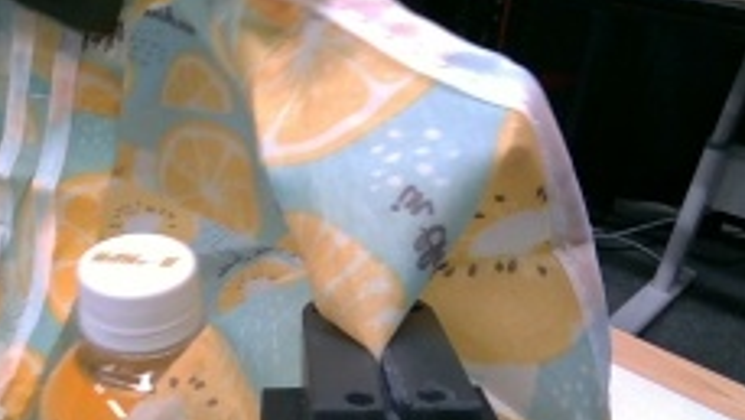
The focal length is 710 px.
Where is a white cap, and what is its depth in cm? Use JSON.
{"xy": [141, 314], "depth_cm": 16.5}
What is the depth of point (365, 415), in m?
0.078
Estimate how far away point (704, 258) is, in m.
1.834
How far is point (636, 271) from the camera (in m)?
1.760
